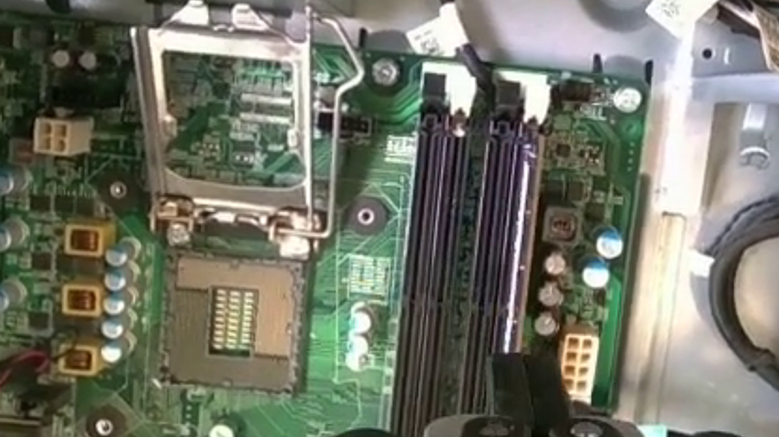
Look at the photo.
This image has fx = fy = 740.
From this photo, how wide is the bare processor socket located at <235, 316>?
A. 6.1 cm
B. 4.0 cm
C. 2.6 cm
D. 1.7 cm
B
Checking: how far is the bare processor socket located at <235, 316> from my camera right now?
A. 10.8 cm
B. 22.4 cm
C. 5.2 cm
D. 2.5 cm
B
